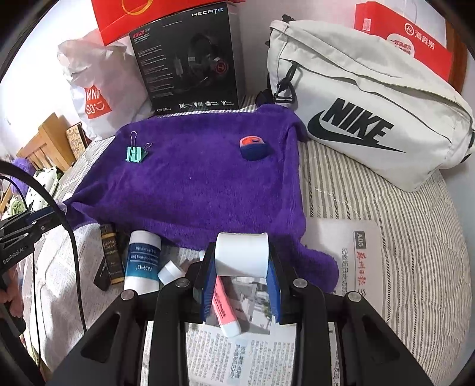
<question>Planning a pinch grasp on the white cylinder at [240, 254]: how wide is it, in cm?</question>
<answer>Around 3.1 centimeters across.</answer>
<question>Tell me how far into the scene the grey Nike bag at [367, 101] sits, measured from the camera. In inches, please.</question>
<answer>It's about 6.2 inches away.</answer>
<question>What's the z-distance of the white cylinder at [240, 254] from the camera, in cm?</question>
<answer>That's 10.3 centimeters.</answer>
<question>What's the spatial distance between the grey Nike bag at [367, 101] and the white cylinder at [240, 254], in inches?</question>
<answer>Just about 8.8 inches.</answer>
